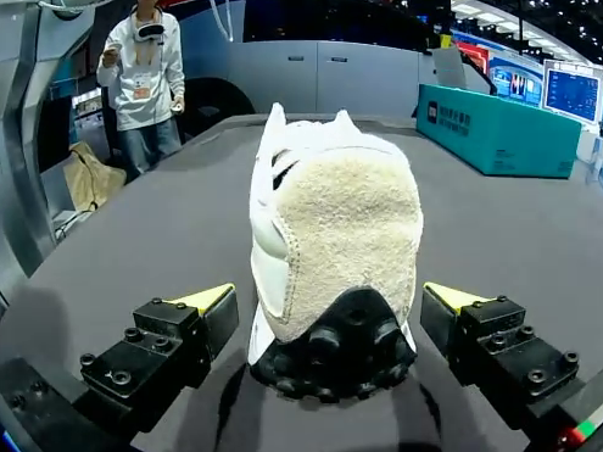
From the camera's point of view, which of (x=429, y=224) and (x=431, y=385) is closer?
(x=431, y=385)

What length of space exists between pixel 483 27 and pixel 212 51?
510.8cm

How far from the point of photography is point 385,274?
0.078 m

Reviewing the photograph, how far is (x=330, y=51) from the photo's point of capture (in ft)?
6.748

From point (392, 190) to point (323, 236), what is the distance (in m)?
0.025

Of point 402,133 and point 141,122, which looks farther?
point 141,122

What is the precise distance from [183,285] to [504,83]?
229.86 inches

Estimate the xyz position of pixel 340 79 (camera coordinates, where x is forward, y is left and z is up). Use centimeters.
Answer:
(219.1, -35.3, 140.7)

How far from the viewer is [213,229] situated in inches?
10.05

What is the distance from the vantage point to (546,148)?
1.038 feet

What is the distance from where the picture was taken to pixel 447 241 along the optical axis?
0.729ft

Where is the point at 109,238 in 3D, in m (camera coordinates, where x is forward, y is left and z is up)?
(0.237, 0.222, -0.021)

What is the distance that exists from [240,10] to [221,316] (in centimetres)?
291.7

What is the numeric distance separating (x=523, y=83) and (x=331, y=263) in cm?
615.6

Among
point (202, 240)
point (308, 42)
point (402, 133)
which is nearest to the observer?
point (202, 240)

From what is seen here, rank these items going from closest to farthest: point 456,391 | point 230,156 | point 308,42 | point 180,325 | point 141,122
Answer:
point 180,325, point 456,391, point 230,156, point 141,122, point 308,42

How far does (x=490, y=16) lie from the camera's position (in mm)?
2833

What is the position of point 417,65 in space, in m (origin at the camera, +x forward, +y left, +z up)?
(2.052, -1.149, 1.617)

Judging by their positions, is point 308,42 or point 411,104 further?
point 411,104

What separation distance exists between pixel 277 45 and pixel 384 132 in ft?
6.895

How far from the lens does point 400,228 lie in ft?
0.248

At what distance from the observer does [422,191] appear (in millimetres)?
316

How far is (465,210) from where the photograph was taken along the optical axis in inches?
10.62
